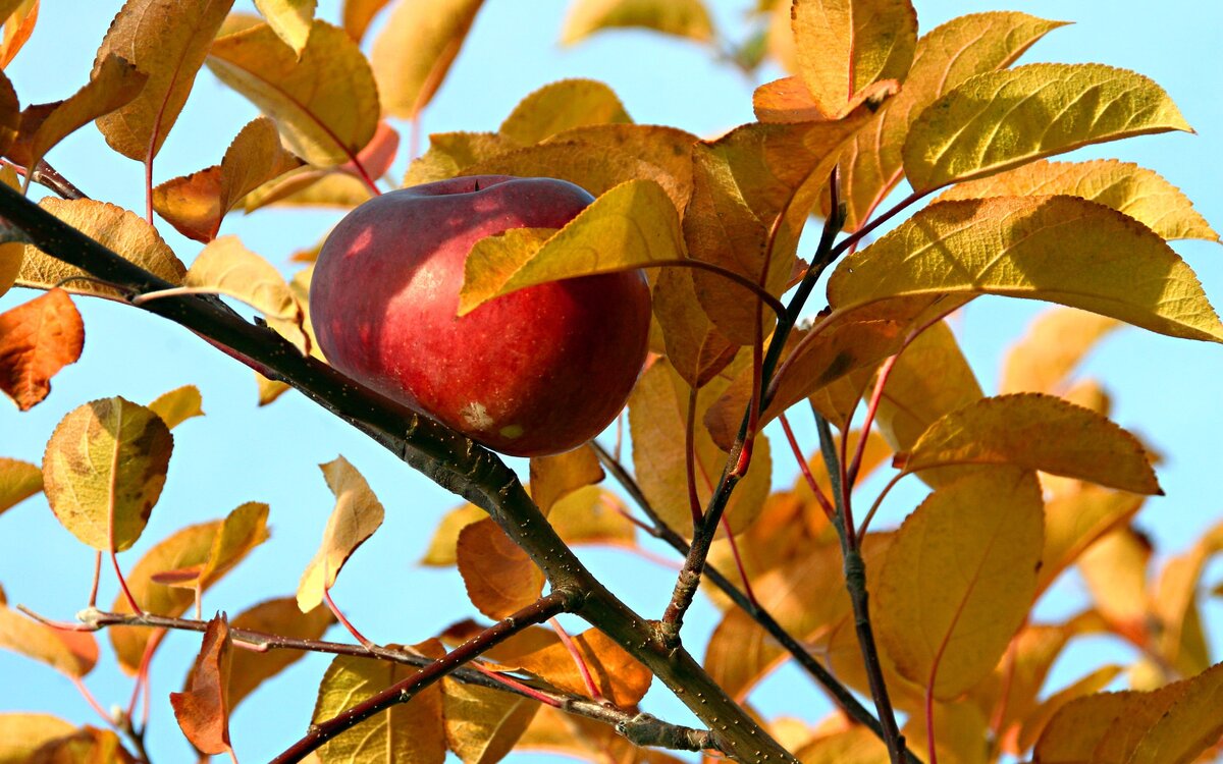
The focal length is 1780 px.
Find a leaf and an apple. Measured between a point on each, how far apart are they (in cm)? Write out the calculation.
Leaf: at (1031, 120), depth ~ 37.3 cm
Apple: at (485, 348), depth ~ 40.0 cm
Gap across the image ~ 12.5 cm
Depth gap = 40.0 - 37.3 = 2.7 cm
Straight-line distance = sqrt(gap across the image**2 + depth gap**2) = sqrt(12.5**2 + 2.7**2) = 12.8 cm
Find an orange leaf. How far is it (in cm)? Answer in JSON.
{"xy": [207, 692], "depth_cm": 40.7}
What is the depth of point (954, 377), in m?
0.55
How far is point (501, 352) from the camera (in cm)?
39.9
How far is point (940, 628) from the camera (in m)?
0.51
